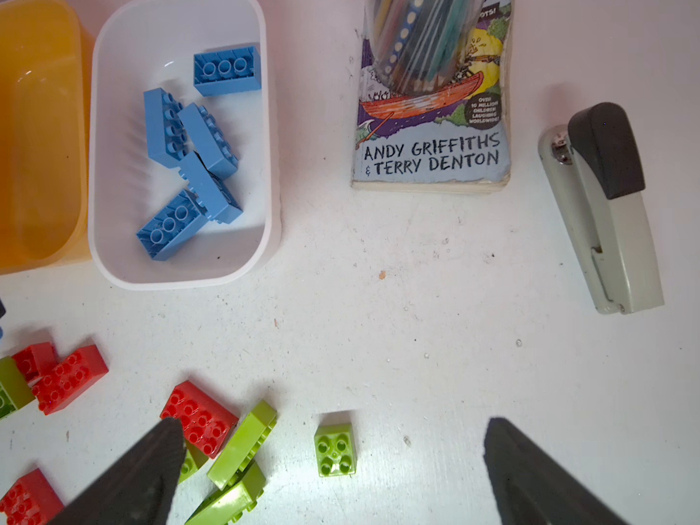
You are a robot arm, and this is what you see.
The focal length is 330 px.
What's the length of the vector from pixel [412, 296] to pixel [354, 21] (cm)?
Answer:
26.3cm
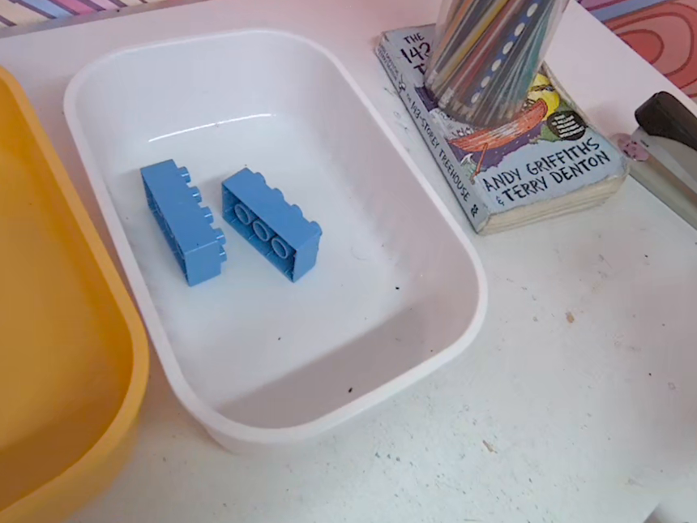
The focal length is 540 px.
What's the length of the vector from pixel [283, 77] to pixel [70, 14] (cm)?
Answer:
21.2cm
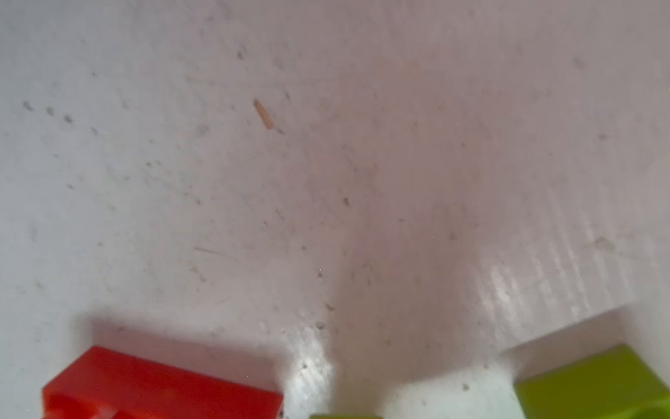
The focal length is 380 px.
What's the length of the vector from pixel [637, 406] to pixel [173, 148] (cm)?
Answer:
12.4cm
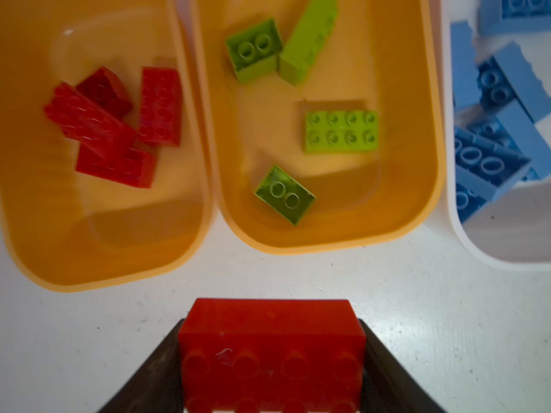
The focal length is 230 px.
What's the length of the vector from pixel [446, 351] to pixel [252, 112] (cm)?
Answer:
29.2cm
